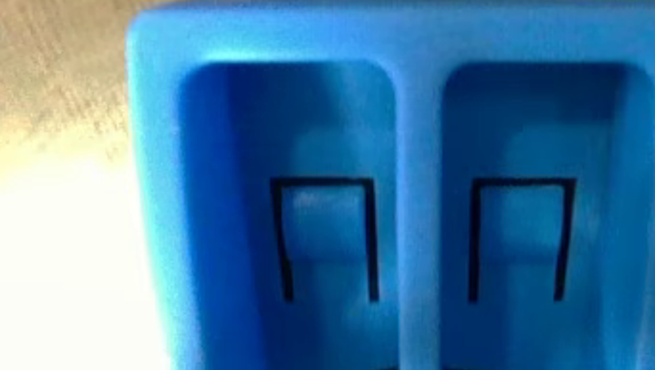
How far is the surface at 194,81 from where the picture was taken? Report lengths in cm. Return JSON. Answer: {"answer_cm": 6.1}
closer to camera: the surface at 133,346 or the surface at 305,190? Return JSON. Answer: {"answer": "surface at 305,190"}
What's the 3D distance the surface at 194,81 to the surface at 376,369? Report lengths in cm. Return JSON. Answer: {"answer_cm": 4.0}
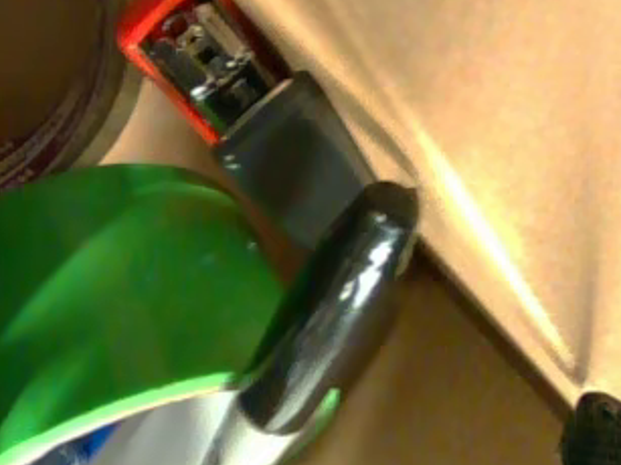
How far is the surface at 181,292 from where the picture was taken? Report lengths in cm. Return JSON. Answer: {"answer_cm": 11.6}
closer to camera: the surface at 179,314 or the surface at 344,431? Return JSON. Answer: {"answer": "surface at 179,314"}
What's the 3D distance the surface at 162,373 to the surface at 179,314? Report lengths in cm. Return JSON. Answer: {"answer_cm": 1.1}
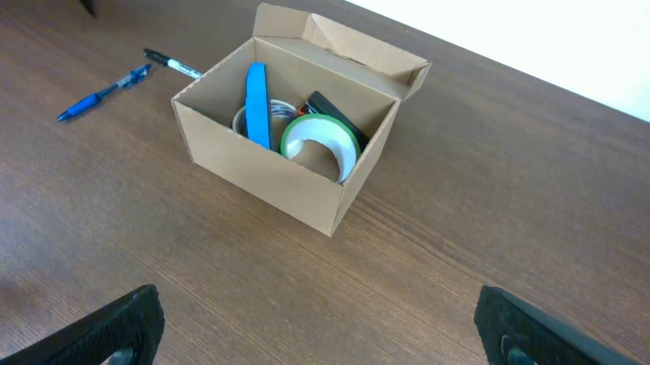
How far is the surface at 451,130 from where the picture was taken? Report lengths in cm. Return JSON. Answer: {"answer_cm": 47.8}
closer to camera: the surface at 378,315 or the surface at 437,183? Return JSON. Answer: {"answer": "surface at 378,315"}
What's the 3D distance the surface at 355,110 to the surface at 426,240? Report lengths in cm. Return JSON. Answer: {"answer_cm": 17.1}
